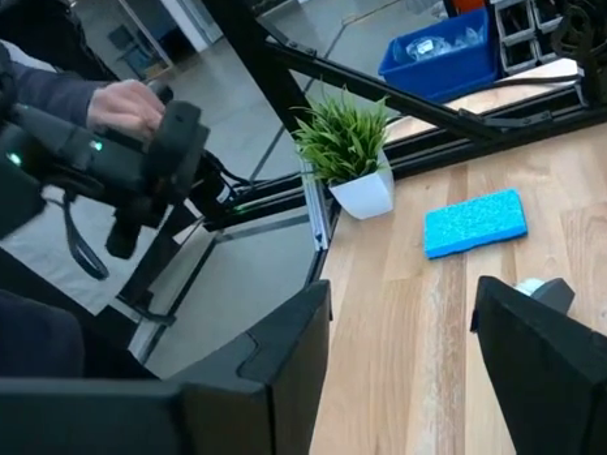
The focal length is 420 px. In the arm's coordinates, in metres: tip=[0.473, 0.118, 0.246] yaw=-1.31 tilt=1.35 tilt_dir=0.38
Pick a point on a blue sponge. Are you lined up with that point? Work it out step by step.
Blue sponge: pixel (482, 220)
Where the gripper would land, going straight down: below the image
Offset right in the image ≈ 0.025 m
Offset up in the image ≈ 0.280 m
Image right, in the arm's axes = (cos(yaw), sin(yaw)) = (cos(-1.31), sin(-1.31)) = (0.258, -0.966)
Image up, in the arm's axes = (-sin(yaw), cos(yaw)) = (0.966, 0.258)
Move = offset right * image right + offset up * image up = 0.025 * (0.258, -0.966) + 0.280 * (0.966, 0.258) = (0.277, 0.048) m
Target = tip + move = (0.473, 0.118) + (0.277, 0.048) = (0.750, 0.166) m
Length of the move = sqrt(0.277^2 + 0.048^2) = 0.281 m
Lined up (within 0.02 m)? 0.281 >= 0.02, so no
